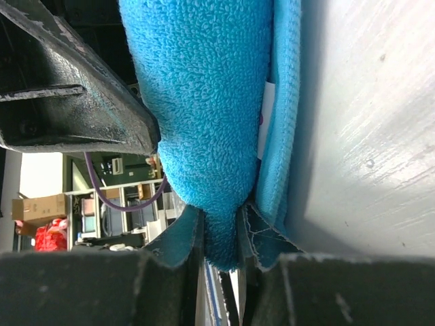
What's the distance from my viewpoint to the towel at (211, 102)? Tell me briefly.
It's 0.101 m away.
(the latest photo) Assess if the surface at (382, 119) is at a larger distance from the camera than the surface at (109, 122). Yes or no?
no
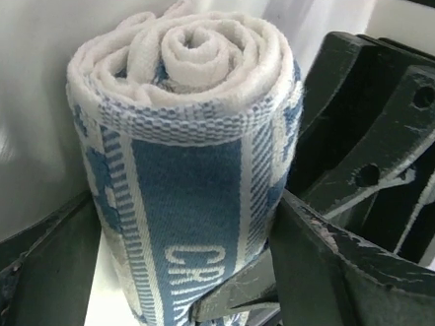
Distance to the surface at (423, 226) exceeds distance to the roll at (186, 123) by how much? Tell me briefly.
Roughly 0.086 m farther from the camera.
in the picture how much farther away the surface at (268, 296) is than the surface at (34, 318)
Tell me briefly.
The surface at (268, 296) sits 0.091 m further back.
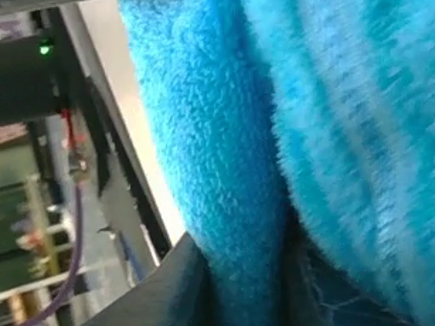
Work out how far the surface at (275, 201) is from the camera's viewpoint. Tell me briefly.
0.114 m, roughly.
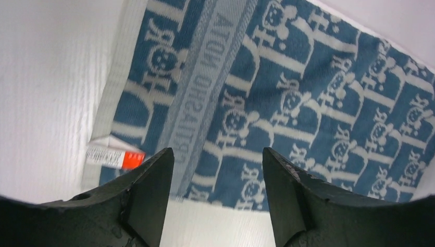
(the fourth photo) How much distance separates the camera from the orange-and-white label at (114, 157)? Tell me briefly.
Close to 0.213 m.
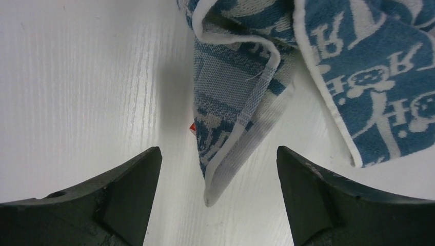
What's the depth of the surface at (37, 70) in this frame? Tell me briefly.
About 0.164 m.
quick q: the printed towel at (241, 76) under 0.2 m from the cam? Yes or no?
yes
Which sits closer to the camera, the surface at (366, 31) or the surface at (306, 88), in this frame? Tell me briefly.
I'd say the surface at (366, 31).
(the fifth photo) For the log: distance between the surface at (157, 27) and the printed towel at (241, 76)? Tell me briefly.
0.076 m
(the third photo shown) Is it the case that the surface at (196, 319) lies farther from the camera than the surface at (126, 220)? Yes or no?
no
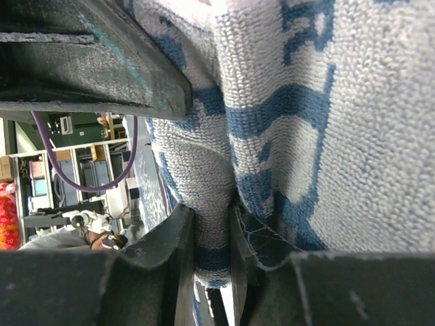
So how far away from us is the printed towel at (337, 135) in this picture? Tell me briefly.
0.079 m.
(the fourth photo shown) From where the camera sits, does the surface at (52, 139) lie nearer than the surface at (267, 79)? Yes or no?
yes
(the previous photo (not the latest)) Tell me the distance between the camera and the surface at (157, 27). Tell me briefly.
Roughly 0.163 m from the viewpoint.
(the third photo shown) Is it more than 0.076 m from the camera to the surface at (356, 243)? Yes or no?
yes
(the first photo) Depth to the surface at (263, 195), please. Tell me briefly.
It's 0.117 m away.
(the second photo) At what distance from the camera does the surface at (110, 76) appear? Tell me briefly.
It's 0.102 m away.
